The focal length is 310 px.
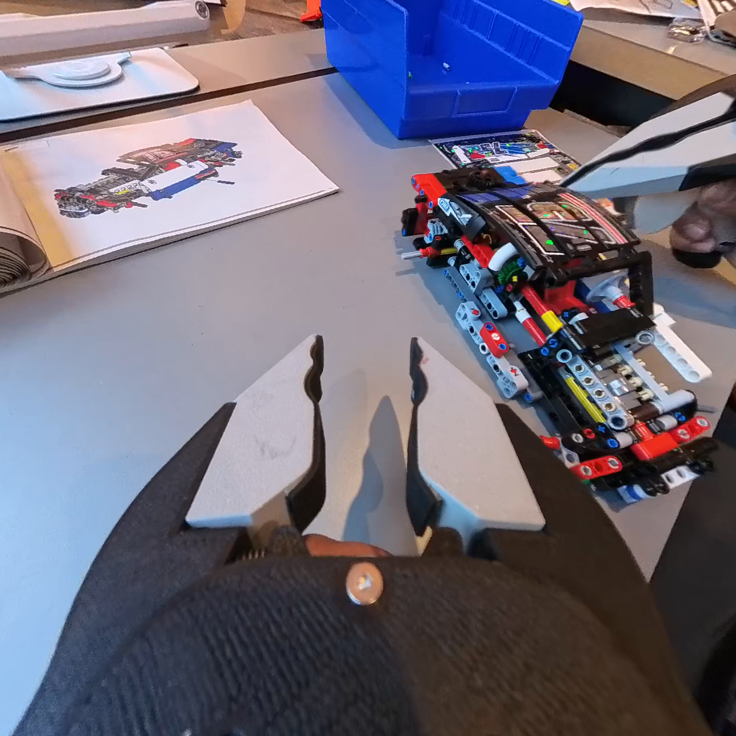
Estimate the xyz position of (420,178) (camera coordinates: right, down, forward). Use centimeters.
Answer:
(4.1, -14.6, 23.8)

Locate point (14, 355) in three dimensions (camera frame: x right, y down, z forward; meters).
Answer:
(-0.208, -0.007, 0.182)

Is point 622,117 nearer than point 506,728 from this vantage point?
No

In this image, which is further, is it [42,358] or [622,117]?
[622,117]

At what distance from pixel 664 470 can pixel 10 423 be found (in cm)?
32.9

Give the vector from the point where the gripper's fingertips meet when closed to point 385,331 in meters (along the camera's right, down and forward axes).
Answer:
(0.012, -0.011, 0.064)

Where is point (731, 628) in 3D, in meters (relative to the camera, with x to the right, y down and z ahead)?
(0.256, 0.184, 0.218)

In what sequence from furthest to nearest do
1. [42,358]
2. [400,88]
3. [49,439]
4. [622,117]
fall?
[622,117] > [400,88] > [42,358] > [49,439]

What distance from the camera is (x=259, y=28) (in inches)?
99.57

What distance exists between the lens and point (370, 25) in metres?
0.334

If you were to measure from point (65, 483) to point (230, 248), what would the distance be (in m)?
0.182

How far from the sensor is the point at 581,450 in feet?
0.520

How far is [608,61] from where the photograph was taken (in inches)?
15.43

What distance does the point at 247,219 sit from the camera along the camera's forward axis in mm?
265

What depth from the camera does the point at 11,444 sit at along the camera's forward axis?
0.157 m

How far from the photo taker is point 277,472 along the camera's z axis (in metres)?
0.072

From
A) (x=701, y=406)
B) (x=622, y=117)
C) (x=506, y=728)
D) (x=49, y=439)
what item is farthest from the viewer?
(x=622, y=117)

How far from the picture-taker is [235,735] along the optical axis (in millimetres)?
37

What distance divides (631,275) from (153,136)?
43.5cm

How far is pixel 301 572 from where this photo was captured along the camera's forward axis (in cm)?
5.1

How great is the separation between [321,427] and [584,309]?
7.35 inches

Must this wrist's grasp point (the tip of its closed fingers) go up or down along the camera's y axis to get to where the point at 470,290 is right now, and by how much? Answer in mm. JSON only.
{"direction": "up", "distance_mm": 43}

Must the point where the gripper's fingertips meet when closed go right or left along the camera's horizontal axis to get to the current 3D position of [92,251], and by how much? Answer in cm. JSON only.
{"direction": "left", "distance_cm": 19.9}

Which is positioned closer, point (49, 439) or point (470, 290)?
point (49, 439)

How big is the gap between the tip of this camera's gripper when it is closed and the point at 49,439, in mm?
173

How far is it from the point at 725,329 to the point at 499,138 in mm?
317

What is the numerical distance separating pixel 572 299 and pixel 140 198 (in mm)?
342
